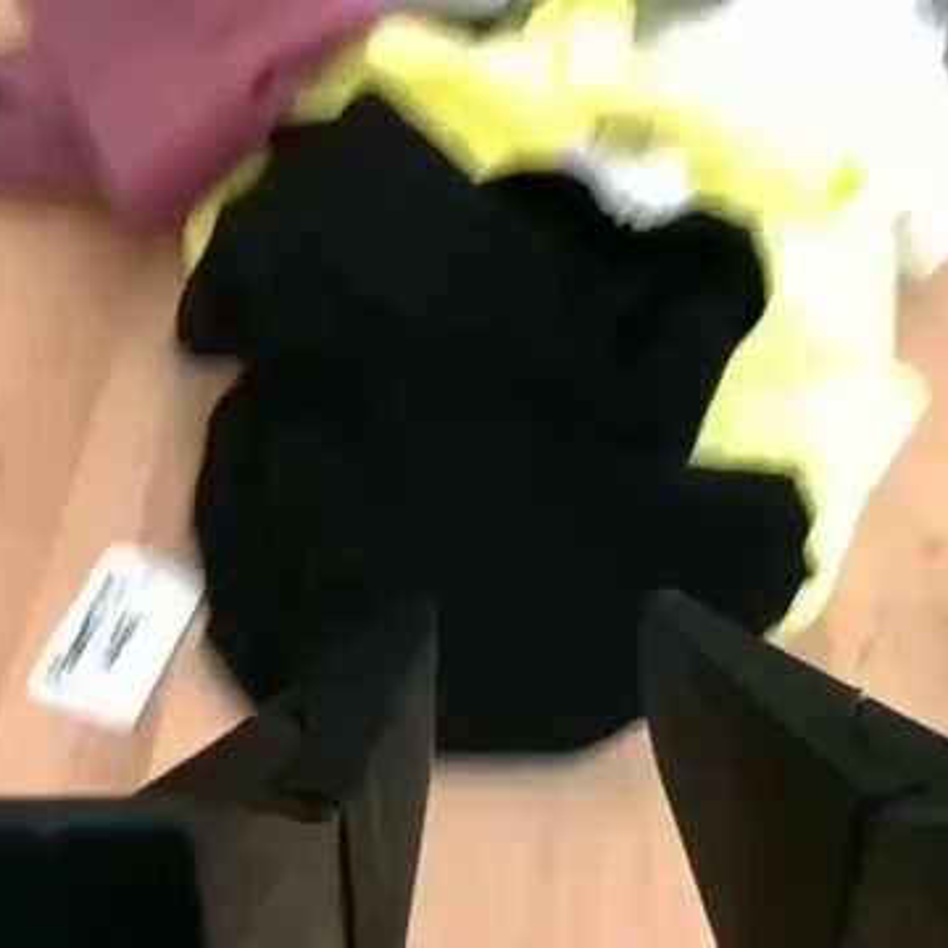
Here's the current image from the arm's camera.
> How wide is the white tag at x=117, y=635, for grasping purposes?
The white tag at x=117, y=635: about 3.4 cm.
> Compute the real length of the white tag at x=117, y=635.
Approximately 5.3 cm.
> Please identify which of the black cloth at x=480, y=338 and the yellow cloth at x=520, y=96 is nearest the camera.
The black cloth.
